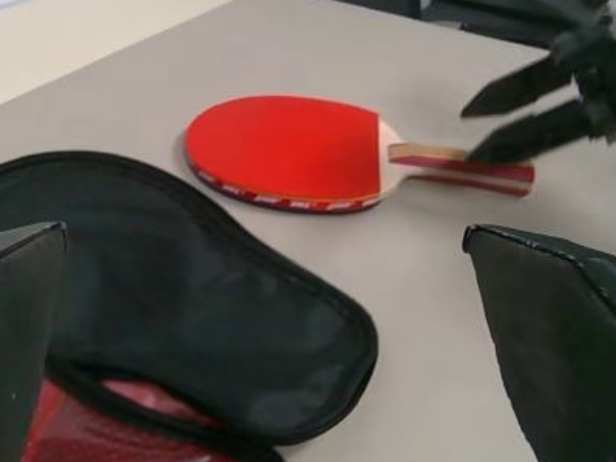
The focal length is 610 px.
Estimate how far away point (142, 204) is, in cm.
39.3
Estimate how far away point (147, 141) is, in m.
0.48
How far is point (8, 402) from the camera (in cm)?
7.5
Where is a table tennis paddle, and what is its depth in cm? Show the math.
Pixel: (295, 153)
Opposite edges: (185, 137), (532, 187)
Size in pixels = √((532 - 185)² + (187 - 137)²) = 351 px
True size ≈ 24.5 cm
Depth = focal length × true size / size in pixels = 610 × 24.5 / 351 = 42.6 cm
